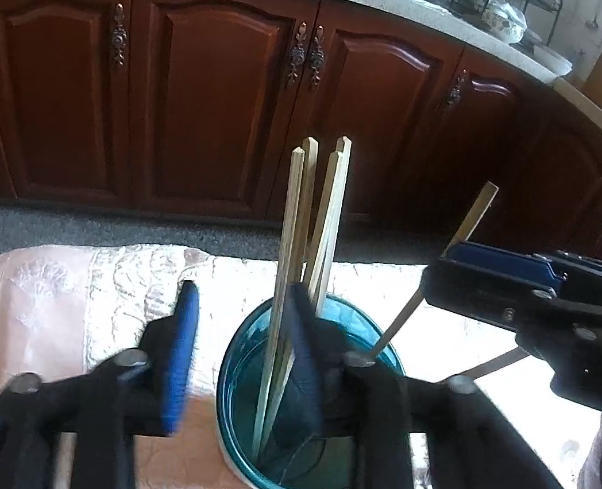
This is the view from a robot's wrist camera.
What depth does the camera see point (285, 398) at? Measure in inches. 8.6
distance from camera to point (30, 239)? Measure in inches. 33.5
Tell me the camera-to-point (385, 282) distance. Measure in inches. 13.7
